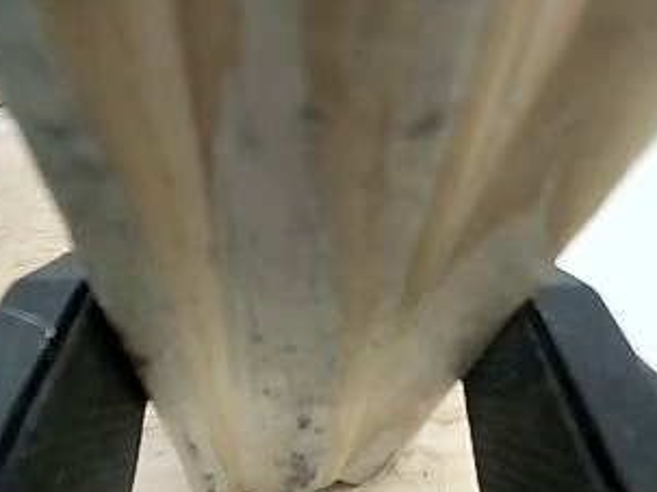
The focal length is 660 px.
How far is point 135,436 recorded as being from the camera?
0.269 feet

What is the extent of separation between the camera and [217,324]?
6.5 centimetres

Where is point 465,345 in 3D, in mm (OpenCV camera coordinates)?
(16, 11, 76)

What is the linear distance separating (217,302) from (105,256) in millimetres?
11

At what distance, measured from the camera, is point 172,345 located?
69 millimetres

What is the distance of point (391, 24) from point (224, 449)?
6.7 cm

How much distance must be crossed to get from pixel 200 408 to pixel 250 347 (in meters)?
0.018

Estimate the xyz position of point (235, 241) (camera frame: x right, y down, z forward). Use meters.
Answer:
(-0.008, 0.000, 0.055)

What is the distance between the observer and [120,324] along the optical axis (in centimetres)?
6.8

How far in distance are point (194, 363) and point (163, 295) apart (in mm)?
13

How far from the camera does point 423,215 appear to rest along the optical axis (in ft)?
0.181

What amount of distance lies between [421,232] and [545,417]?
0.076 ft

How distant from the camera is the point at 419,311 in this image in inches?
2.63

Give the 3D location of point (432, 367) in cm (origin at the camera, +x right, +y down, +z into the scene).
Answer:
(1.2, 1.4, 7.8)

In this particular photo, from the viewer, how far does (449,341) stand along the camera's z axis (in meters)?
0.074

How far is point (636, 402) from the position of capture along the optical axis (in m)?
0.061

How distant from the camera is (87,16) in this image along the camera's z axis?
0.040 metres
